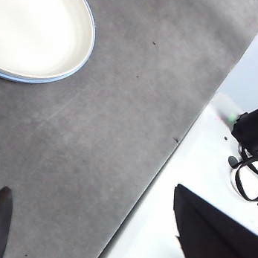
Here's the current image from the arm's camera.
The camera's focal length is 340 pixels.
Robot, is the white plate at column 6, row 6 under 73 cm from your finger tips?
Yes.
